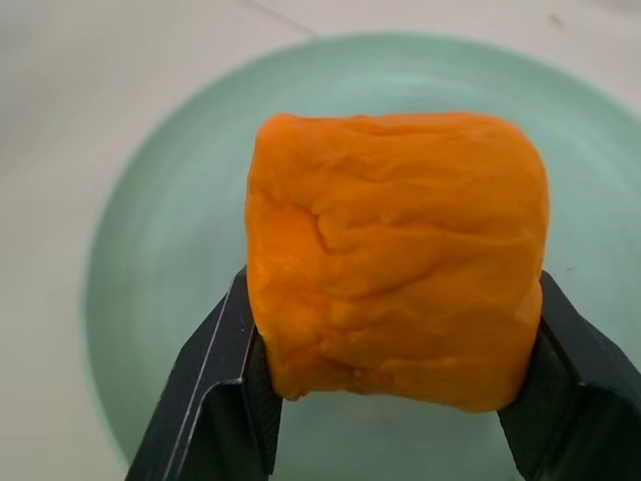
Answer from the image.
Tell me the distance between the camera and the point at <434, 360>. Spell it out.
Six centimetres
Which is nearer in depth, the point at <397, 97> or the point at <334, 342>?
The point at <334, 342>
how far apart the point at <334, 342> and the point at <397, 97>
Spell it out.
Fifteen centimetres
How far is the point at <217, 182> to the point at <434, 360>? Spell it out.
Thirteen centimetres
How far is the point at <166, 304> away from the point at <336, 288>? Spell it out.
Ten centimetres
